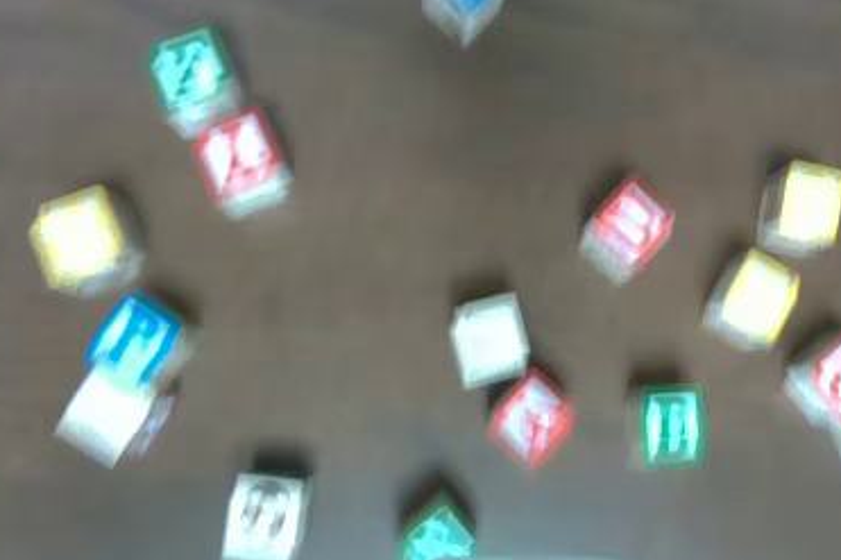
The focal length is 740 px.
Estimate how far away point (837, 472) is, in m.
0.39
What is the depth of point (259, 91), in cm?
36.8
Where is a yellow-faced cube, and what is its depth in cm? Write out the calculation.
Location: (87, 248)
Endpoints: (66, 195), (101, 289)
Size in pixels = √((101 - 66)² + (289 - 195)²) = 100 px
Actual size ≈ 4.4 cm
Depth = focal length × actual size / size in pixels = 740 × 4.4 / 100 = 32.6 cm
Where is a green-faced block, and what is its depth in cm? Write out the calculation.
Location: (672, 404)
Endpoints: (670, 386), (670, 465)
Size in pixels = 465 - 386 = 79 px
Actual size ≈ 3.8 cm
Depth = focal length × actual size / size in pixels = 740 × 3.8 / 79 = 35.6 cm
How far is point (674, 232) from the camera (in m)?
0.39
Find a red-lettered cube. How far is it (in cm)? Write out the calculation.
Location: (536, 413)
Endpoints: (507, 449), (559, 388)
Size in pixels = √((559 - 507)² + (449 - 388)²) = 80 px
Actual size ≈ 3.7 cm
Depth = focal length × actual size / size in pixels = 740 × 3.7 / 80 = 34.2 cm
